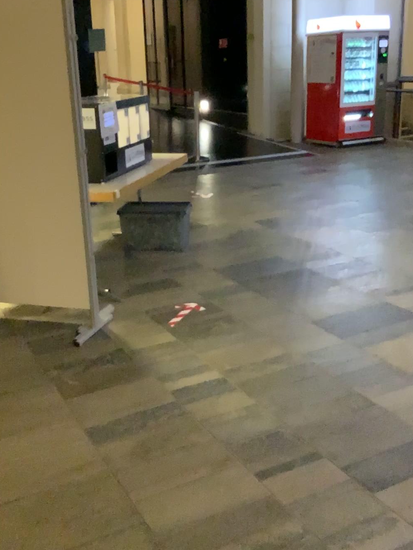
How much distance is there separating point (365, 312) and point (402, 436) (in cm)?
136

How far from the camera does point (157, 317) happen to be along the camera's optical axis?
4040 millimetres

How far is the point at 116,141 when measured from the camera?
15.4ft

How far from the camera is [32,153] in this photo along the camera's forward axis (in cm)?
365

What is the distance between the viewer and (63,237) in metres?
3.75

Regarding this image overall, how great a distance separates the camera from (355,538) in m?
2.18

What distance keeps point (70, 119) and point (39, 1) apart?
0.61 metres

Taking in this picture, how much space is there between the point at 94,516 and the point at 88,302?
5.70ft

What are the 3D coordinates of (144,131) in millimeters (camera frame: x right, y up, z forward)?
(-457, 1058, 4865)

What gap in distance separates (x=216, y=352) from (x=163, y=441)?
2.91ft

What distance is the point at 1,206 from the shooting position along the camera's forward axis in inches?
150

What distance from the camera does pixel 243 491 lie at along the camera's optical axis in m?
2.43

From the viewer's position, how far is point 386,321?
3.87 meters

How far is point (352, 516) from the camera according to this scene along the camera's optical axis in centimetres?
228

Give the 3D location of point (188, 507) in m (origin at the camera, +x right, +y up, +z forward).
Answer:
(-0.06, -0.81, 2.36)

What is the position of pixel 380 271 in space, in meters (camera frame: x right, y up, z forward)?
(1.23, 0.03, 4.71)

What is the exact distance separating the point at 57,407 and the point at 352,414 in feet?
4.33
